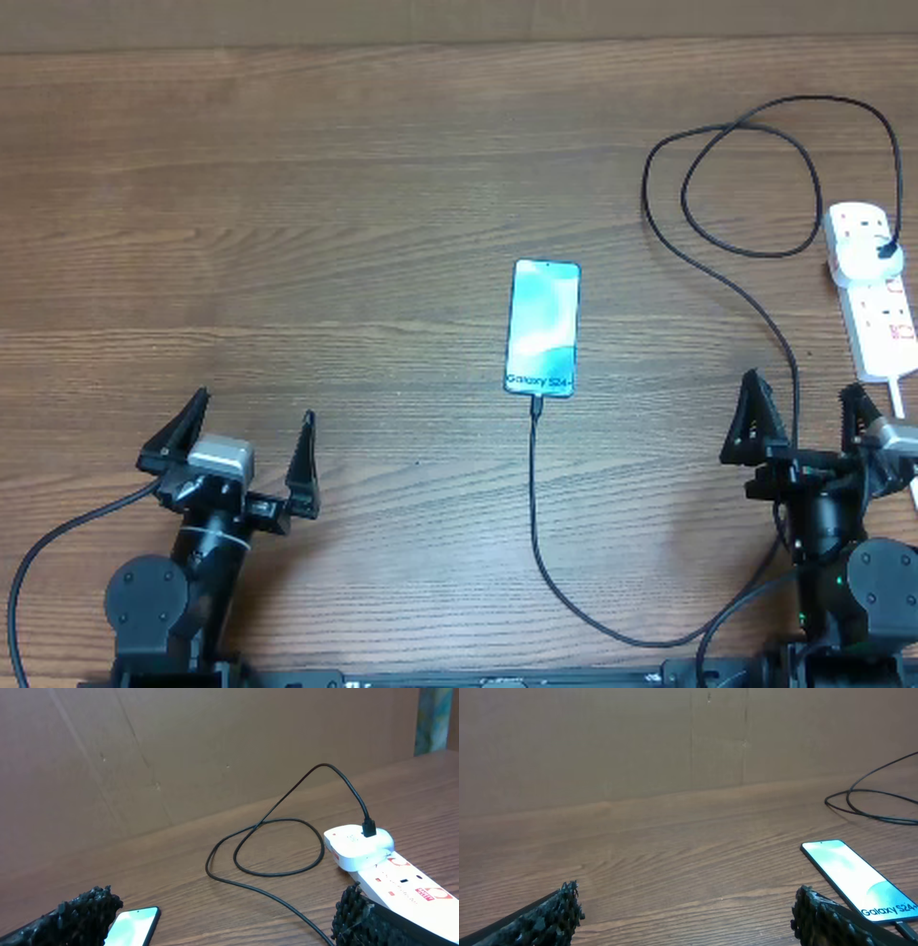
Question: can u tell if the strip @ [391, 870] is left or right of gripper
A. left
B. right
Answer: B

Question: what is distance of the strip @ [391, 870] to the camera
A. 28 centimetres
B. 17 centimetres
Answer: A

